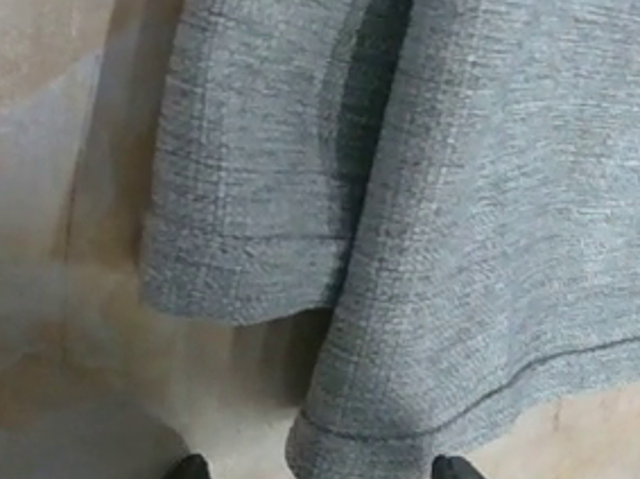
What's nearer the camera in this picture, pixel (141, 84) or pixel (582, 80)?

Pixel (141, 84) is the nearer one.

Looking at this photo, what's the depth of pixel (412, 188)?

Roughly 12.9 cm from the viewpoint.

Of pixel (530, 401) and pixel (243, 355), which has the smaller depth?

Pixel (243, 355).

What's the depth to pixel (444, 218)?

Pixel (444, 218) sits about 13.5 cm away.

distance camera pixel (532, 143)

About 15.7 cm from the camera.

